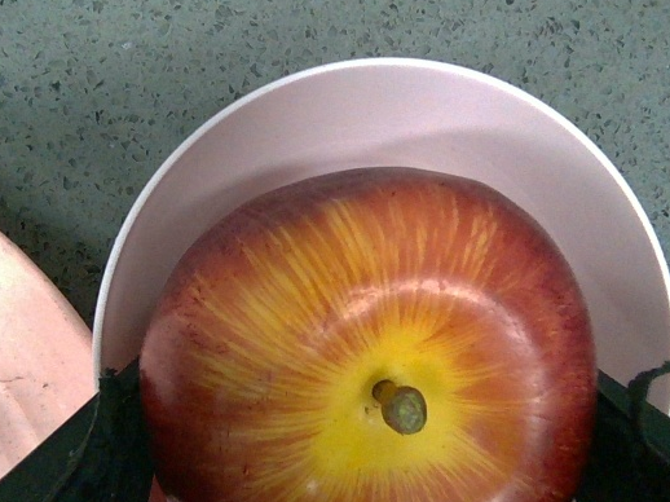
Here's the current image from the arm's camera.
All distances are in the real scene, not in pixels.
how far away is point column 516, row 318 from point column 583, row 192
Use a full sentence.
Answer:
Measured in 3D, the distance from point column 583, row 192 to point column 516, row 318 is 5.6 cm.
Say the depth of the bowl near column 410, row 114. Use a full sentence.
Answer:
Along the camera's viewing axis, the bowl near column 410, row 114 is 11.5 cm out.
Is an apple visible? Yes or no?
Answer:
Yes.
